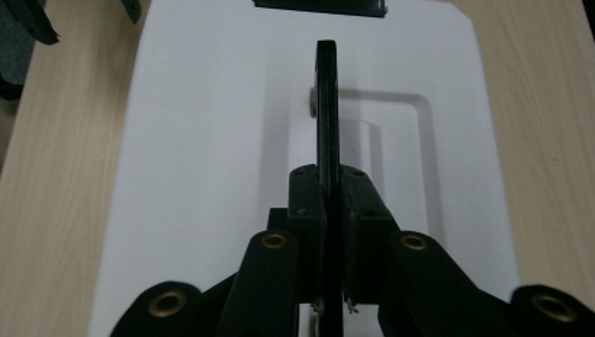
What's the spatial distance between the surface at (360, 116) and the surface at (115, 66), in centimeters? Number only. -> 25.1
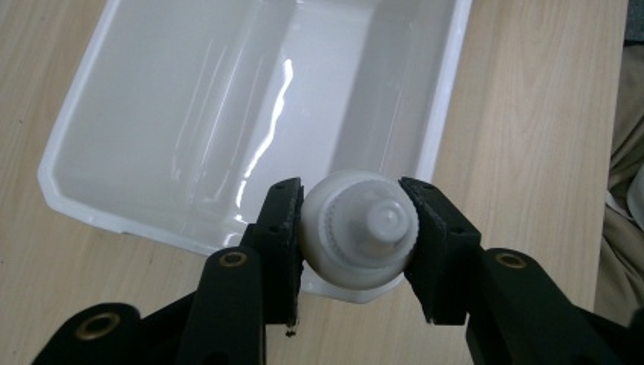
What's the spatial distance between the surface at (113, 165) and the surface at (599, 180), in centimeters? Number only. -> 35.2
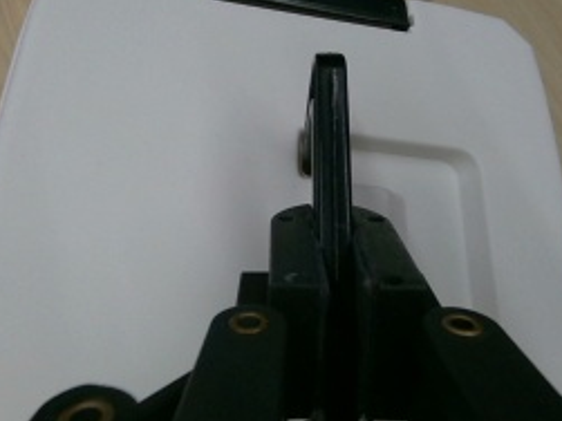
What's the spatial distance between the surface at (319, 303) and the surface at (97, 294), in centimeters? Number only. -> 6.3
